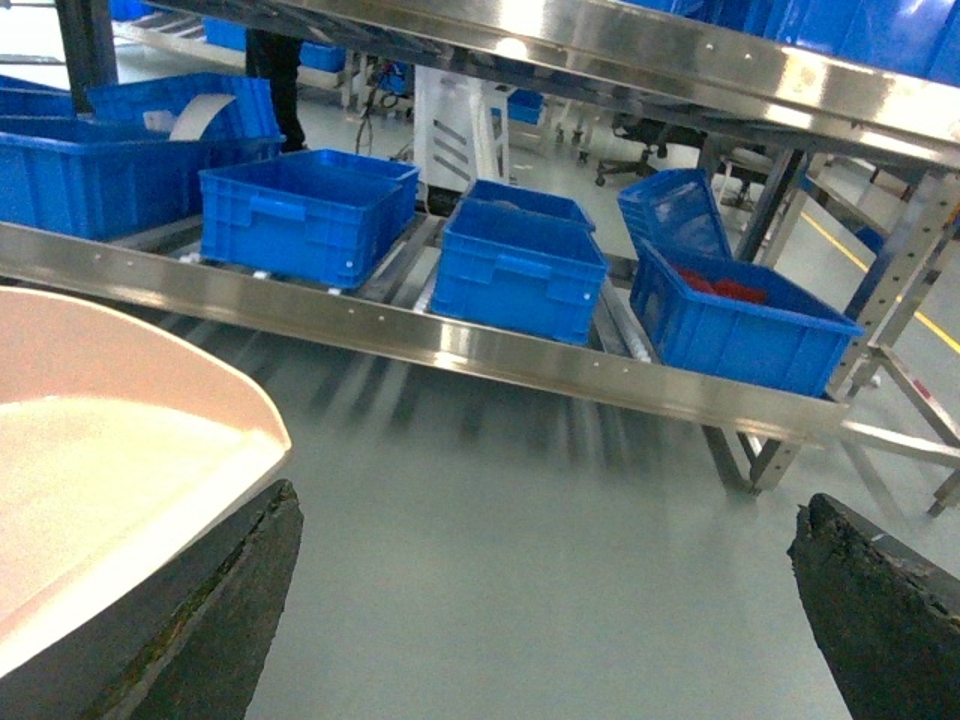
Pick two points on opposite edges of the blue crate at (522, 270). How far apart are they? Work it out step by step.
True size ≈ 30.5 cm
Edge pixels: (441, 253), (599, 288)
Size in pixels = √((599 - 441)² + (288 - 253)²) = 162 px
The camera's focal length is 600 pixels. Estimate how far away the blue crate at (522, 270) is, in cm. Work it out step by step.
Distance from the camera = focal length · true size / size in pixels = 600 · 30.5 / 162 = 113.0 cm
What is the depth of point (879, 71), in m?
0.844
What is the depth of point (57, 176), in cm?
103.9
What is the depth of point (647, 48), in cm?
85.6
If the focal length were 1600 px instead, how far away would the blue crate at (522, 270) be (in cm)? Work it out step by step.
Distance from the camera = focal length · true size / size in pixels = 1600 · 30.5 / 162 = 301.2 cm
